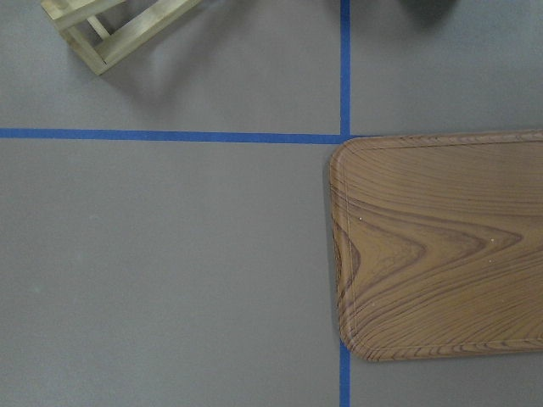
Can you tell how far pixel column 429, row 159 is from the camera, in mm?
Depth: 391 millimetres.
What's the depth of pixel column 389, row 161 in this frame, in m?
I'd estimate 0.391 metres.
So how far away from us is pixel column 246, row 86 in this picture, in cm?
Pixel column 246, row 86 sits about 40.9 centimetres away.
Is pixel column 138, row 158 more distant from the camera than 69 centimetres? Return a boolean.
false
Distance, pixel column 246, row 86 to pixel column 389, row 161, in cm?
Straight line: 16.4 centimetres.
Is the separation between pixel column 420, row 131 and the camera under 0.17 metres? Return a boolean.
false
